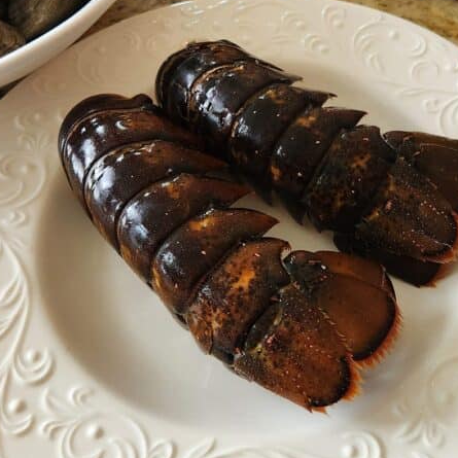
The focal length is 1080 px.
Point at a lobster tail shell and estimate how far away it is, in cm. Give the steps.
Pixel: (222, 255)
Opposite edges: (68, 116), (359, 379)
Size in pixels = sqrt((359 - 68)^2 + (379 - 116)^2) = 392 px
Actual size: about 16.4 cm
Distance = focal length * actual size / size in pixels = 1080 * 16.4 / 392 = 45.2 cm
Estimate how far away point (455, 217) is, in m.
0.470
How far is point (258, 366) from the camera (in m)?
0.436
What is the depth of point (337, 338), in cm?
43.1
